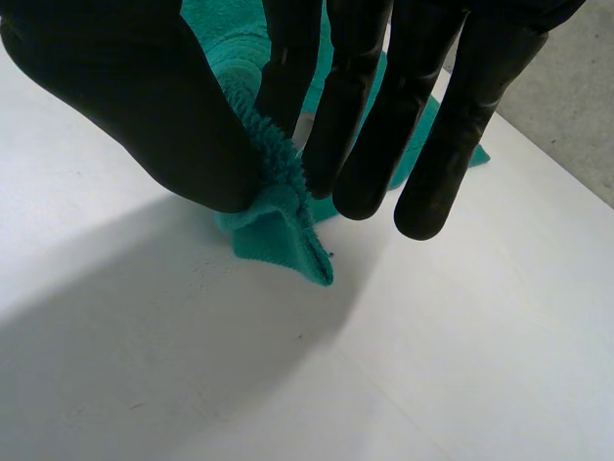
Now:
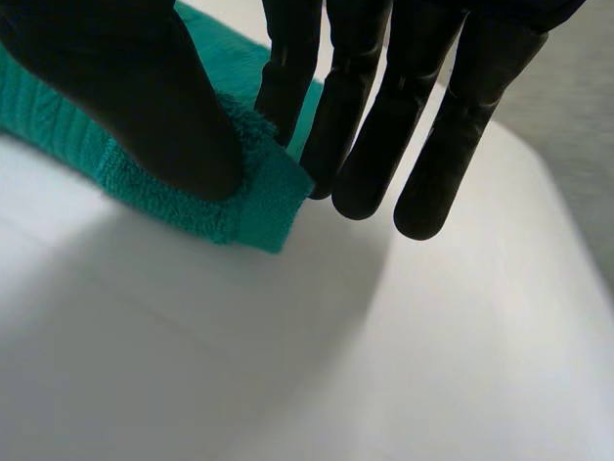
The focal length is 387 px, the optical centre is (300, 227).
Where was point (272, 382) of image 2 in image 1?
out of view
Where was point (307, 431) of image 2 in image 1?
out of view
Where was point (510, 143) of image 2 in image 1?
out of view
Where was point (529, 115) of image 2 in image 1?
out of view
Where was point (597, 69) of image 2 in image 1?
out of view
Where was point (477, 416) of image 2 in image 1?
out of view
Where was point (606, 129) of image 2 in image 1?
out of view
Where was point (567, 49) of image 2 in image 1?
out of view
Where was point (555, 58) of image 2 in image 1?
out of view
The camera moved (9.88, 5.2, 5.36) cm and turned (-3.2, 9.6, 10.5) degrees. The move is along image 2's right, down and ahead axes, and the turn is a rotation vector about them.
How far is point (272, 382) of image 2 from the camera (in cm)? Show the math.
Same point in image 1: out of view, so can't triangulate
Depth ≈ 15.4 cm
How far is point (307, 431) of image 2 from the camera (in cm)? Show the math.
Same point in image 1: out of view, so can't triangulate
Depth ≈ 14.9 cm
